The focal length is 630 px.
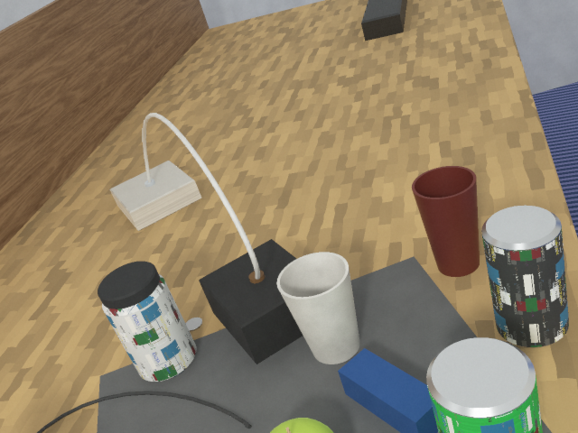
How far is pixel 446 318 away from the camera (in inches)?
25.77

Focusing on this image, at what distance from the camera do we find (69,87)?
53.41 inches

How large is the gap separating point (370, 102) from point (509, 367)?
0.824 meters

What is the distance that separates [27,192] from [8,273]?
0.725ft

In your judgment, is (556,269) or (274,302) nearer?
(556,269)

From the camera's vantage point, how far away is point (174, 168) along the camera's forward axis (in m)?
1.094

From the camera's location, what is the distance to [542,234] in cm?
53.3

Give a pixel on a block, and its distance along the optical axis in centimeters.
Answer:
[388,393], 55.1 centimeters

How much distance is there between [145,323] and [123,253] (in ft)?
1.131

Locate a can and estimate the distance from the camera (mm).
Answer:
(526, 275), 544 mm

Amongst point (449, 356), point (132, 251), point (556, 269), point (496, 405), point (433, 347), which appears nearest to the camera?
point (496, 405)

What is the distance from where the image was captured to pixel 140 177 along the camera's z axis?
3.621 feet

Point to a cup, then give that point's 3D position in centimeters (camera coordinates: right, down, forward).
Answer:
(450, 217), at (16.7, 0.1, 65.7)

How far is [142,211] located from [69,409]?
377 millimetres

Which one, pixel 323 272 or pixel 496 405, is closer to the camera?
pixel 496 405

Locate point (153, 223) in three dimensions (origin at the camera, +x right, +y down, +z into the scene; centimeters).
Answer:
(-22.0, 1.1, 102.2)

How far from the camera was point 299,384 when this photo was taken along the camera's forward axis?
2.082 feet

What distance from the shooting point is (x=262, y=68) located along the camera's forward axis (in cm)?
157.8

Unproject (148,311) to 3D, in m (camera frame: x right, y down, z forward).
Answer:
(-0.144, 0.097, 0.647)

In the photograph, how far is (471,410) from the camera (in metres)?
0.420
